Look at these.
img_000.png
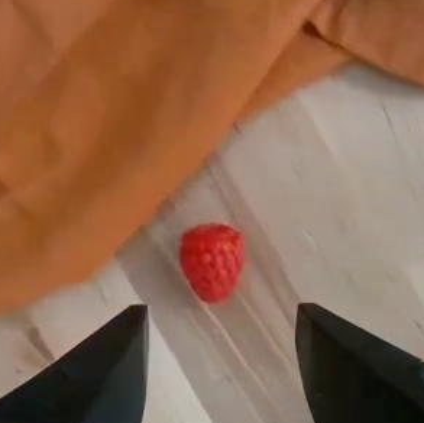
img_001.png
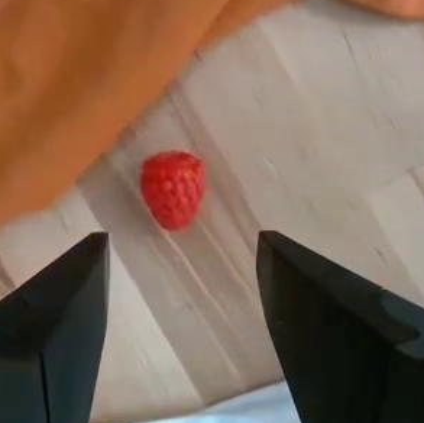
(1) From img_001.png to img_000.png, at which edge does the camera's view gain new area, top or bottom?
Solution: Top
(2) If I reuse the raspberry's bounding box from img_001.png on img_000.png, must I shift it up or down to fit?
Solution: Down
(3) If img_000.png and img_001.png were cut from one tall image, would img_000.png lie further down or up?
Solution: Up
